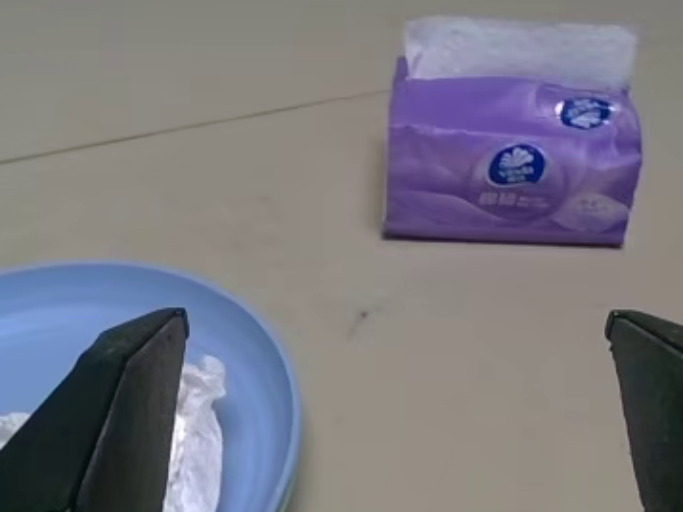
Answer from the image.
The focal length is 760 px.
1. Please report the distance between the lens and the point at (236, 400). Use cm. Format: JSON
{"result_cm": 25.8}
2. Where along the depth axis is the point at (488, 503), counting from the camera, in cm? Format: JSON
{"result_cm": 24.4}
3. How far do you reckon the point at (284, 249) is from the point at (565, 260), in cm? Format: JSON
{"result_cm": 13.5}
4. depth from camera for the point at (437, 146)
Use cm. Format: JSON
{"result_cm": 34.2}
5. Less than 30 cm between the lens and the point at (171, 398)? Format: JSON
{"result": true}
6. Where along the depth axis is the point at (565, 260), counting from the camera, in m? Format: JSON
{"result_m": 0.356}
